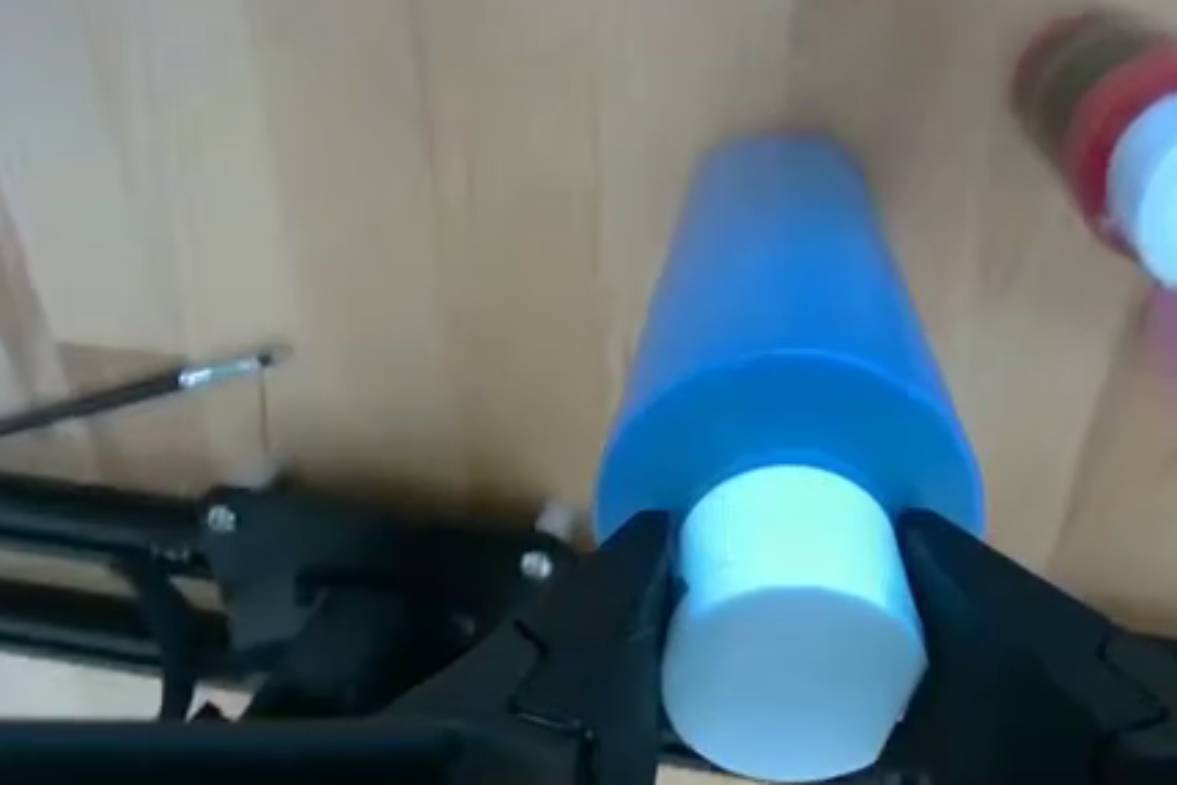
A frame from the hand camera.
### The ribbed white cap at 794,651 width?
2.4 centimeters

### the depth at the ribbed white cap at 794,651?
8.7 centimeters

